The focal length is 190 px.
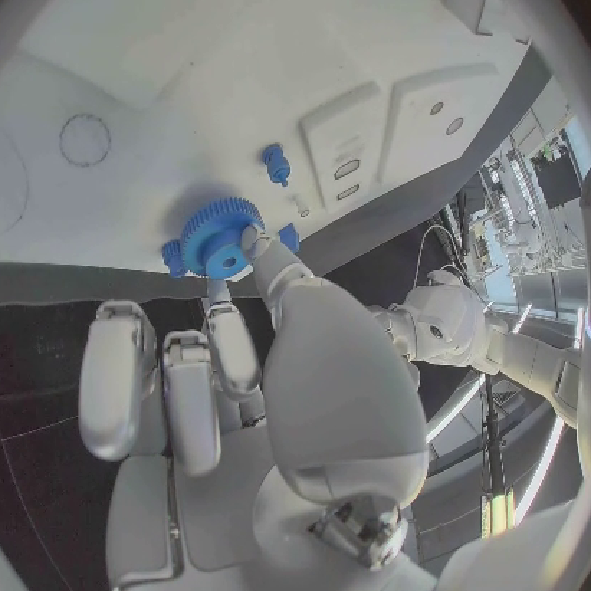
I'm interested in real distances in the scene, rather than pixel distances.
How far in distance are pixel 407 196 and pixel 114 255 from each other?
1.260 ft

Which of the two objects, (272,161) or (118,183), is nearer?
(118,183)

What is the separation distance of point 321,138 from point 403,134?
7.9 cm

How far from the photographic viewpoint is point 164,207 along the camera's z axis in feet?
0.336

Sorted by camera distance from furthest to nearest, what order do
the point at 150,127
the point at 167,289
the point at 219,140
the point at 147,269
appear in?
the point at 167,289 > the point at 147,269 > the point at 219,140 > the point at 150,127

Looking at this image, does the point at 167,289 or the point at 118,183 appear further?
the point at 167,289

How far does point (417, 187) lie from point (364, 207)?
0.103m

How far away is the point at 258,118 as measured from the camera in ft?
0.277

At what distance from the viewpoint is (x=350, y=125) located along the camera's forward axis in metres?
0.107

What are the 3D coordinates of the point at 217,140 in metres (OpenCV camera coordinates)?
(-0.039, -0.066, 0.085)

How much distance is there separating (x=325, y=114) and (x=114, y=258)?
0.551ft

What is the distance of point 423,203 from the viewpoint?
1.184ft

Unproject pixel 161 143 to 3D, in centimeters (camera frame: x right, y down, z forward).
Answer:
(-6.1, -5.9, 6.7)

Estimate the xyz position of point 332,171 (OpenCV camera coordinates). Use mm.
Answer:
(31, -79, 143)

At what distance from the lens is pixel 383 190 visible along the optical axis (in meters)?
0.226

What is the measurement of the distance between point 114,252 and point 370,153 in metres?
0.210

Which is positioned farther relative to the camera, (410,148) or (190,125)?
(410,148)

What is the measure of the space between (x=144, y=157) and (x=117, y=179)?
0.018 meters

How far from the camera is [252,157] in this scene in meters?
0.107

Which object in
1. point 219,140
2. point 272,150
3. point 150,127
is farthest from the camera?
point 272,150

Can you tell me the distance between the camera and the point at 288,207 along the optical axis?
0.595ft

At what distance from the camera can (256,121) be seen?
86mm

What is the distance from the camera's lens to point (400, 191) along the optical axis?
0.830 ft
